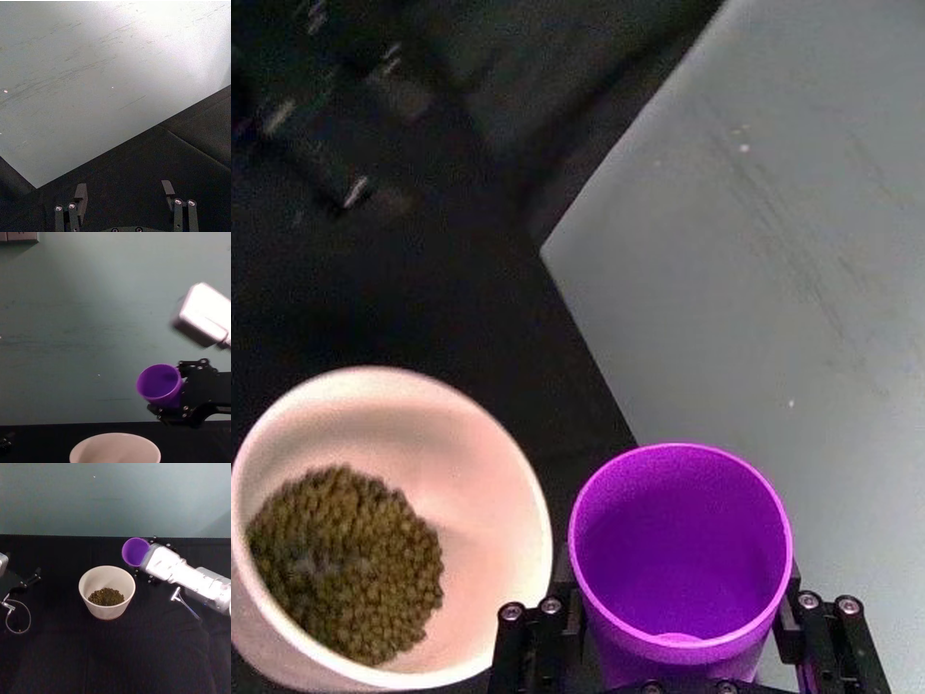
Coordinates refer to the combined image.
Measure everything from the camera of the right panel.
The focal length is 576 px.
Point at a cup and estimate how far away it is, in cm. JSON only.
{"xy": [679, 547], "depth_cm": 16.7}
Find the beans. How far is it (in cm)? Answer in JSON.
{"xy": [344, 561], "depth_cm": 25.7}
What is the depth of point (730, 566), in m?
0.163
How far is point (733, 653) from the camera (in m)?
0.123
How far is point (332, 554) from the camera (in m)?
0.255
